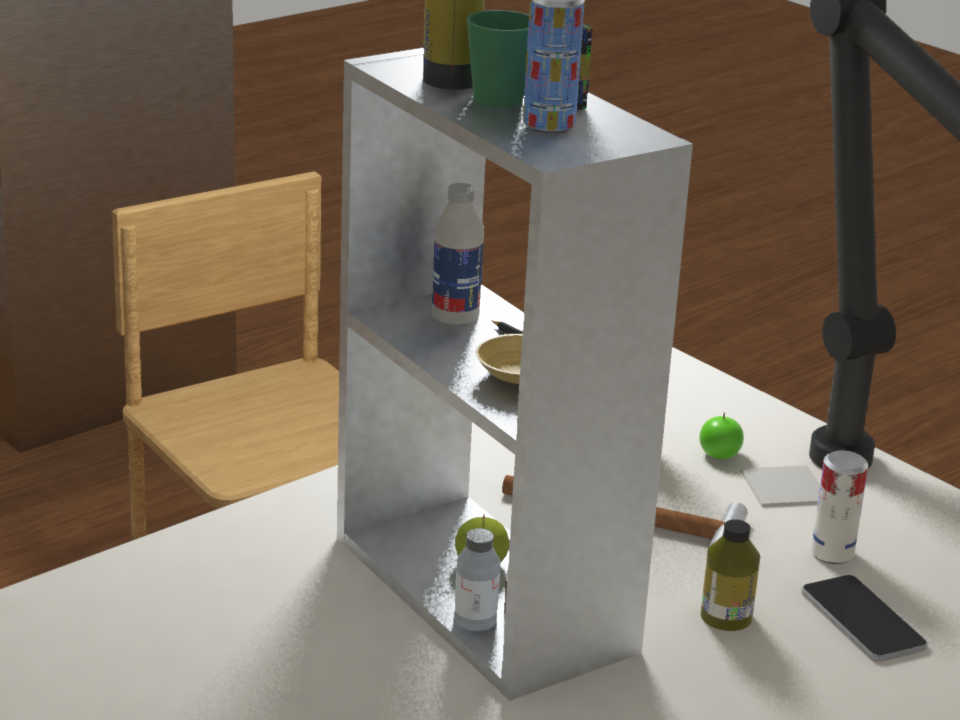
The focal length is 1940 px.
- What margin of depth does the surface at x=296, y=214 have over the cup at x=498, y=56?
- Looks like 1.73 m.
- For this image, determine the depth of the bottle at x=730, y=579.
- It's 2.21 m away.
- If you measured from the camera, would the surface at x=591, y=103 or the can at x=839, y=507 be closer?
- The surface at x=591, y=103, it seems.
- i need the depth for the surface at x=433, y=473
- The depth is 2.40 m.
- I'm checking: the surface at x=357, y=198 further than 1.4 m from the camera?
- Yep.
